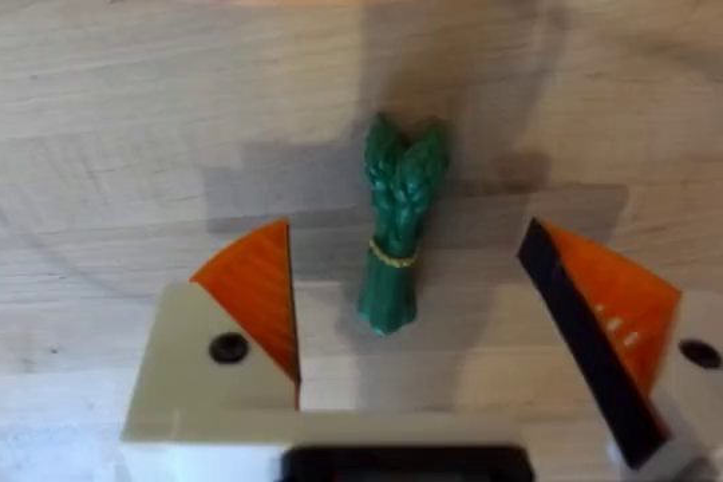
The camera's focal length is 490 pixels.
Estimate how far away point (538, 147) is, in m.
0.195
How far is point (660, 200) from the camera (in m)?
0.207
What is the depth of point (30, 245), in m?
0.230
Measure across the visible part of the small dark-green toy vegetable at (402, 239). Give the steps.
True span ≈ 8.4 cm
Opposite edges: (399, 329), (407, 136)
Span in pixels = √((407 - 399)² + (329 - 136)²) = 193 px
